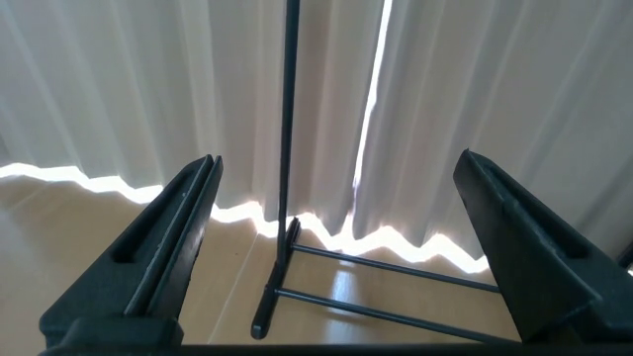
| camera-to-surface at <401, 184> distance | 90.7 centimeters |
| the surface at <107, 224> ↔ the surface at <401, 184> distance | 97.8 centimeters |
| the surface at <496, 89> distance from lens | 71.5 centimeters |
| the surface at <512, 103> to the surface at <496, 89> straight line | 5.0 centimeters |
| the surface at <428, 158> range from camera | 85.6 centimeters |
